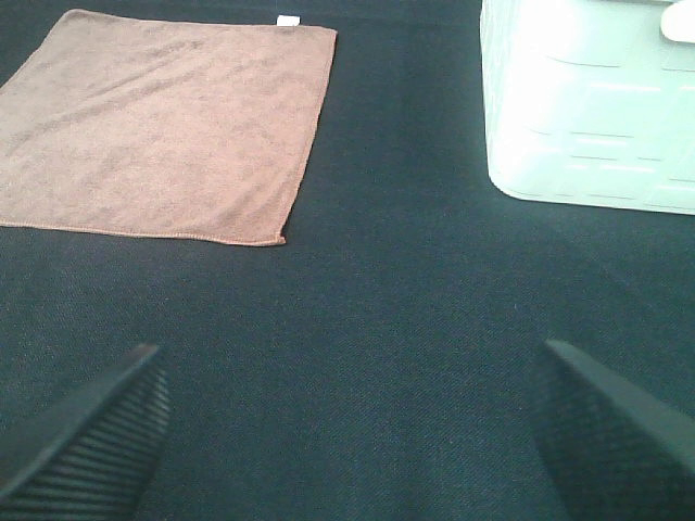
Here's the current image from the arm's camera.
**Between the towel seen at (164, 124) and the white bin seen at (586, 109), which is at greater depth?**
towel

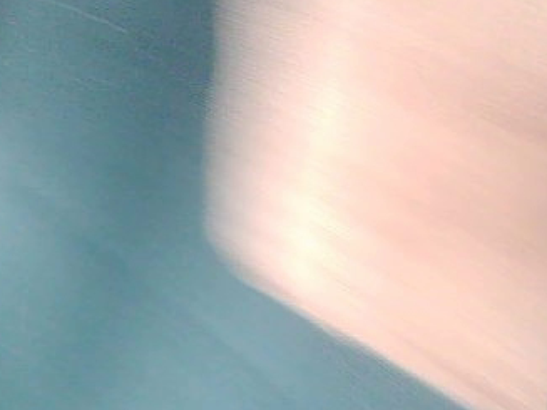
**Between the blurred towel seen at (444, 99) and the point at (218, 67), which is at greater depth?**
point at (218, 67)

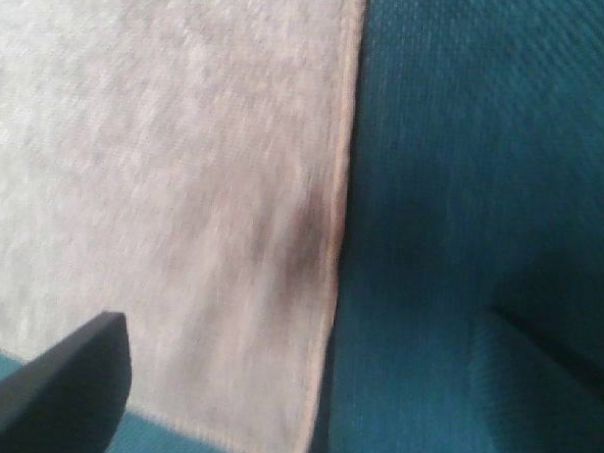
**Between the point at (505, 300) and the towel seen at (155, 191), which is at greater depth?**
towel seen at (155, 191)

